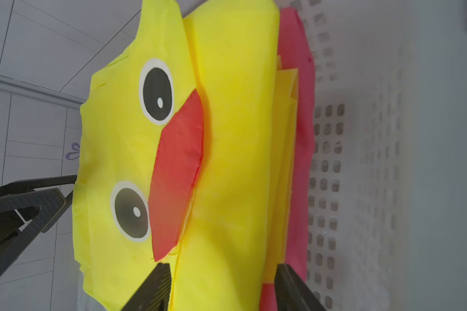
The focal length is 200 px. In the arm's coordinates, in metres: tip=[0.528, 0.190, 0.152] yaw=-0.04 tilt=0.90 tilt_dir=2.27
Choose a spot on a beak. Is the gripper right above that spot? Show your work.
Beak: at (180, 146)
Going straight down, the gripper lands at: (235, 264)
Offset right in the image: about -0.034 m
Offset up in the image: about 0.060 m
Image right, in the arm's axes = (cos(yaw), sin(yaw)) = (cos(-0.04), sin(-0.04)) = (0.999, -0.040)
Image up, in the arm's axes = (-sin(yaw), cos(yaw)) = (0.040, 0.999)
Move = offset right * image right + offset up * image up = -0.034 * (0.999, -0.040) + 0.060 * (0.040, 0.999) = (-0.032, 0.061) m
New position = tip + move = (0.528, 0.190) + (-0.032, 0.061) = (0.496, 0.251) m
Length of the move = sqrt((-0.032)^2 + 0.061^2) = 0.069 m
Lined up (within 0.02 m)? 0.069 >= 0.02, so no
